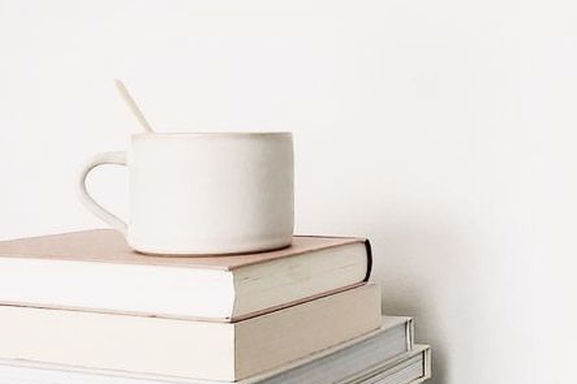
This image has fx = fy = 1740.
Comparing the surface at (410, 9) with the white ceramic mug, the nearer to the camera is the white ceramic mug.
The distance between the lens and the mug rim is 0.93 m.
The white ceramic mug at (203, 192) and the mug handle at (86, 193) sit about 0.10 m from each other.
